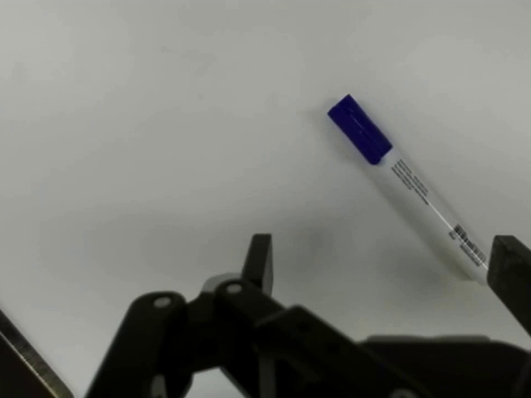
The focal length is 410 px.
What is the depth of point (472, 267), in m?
0.24
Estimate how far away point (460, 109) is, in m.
0.22
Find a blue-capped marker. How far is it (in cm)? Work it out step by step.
Pixel: (422, 208)
Edge pixels: (396, 207), (424, 182)
Apparent size = √((424 - 396)² + (207 - 182)²) = 38 px
Real size ≈ 2.1 cm
Depth = focal length × real size / apparent size = 410 × 2.1 / 38 = 22.7 cm
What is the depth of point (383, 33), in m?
0.22
